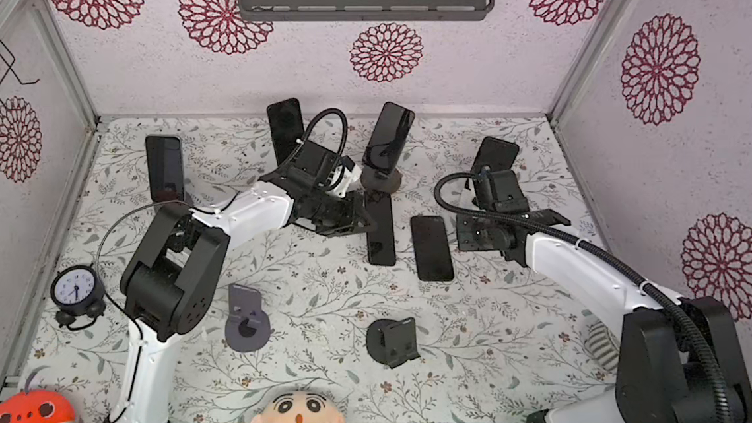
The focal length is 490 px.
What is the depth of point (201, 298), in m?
0.559
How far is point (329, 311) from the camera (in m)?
0.921
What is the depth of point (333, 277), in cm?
96.2
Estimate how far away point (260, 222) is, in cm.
66.5
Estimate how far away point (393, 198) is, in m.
1.088
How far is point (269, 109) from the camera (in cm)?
99.4
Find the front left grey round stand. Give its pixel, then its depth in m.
(247, 327), 0.846 m
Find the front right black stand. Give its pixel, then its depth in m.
(387, 334), 0.803 m
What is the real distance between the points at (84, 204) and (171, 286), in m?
0.637
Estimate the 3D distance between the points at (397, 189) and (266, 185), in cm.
46.2
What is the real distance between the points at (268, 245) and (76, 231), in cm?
40.5
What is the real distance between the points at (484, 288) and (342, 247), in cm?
28.3
